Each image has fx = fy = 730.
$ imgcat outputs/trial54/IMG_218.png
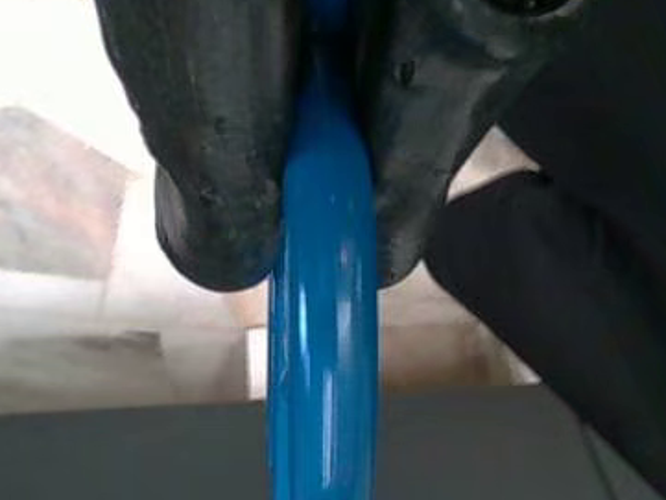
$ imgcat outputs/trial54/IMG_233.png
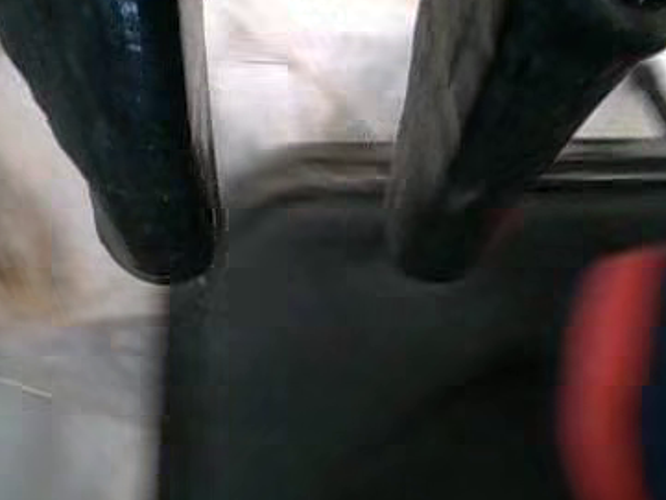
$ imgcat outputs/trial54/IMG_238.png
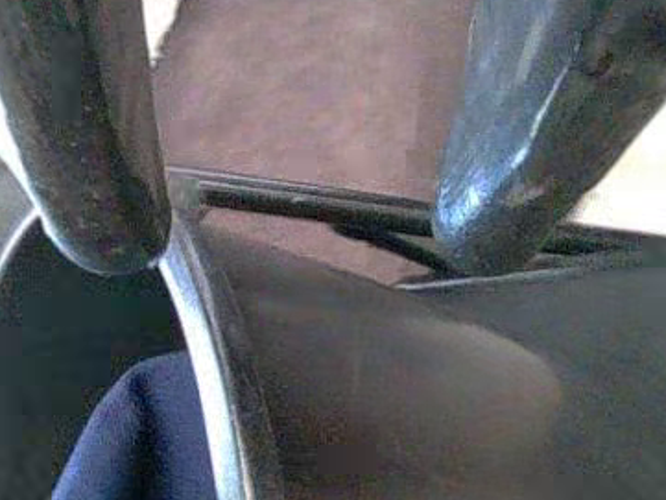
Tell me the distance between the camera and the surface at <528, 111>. ~7.7 cm
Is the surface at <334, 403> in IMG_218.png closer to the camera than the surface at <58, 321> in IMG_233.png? yes
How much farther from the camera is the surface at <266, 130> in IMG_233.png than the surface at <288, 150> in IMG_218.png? 58.3 cm
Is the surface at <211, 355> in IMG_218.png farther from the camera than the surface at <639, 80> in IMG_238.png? yes
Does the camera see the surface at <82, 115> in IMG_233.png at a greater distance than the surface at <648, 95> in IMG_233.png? no
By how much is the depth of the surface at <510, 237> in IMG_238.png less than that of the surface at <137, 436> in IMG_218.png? 74.7 cm
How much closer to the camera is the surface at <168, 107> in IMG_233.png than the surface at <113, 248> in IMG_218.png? 92.3 cm
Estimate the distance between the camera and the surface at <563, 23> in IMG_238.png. ~7.0 cm
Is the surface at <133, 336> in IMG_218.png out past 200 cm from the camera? no
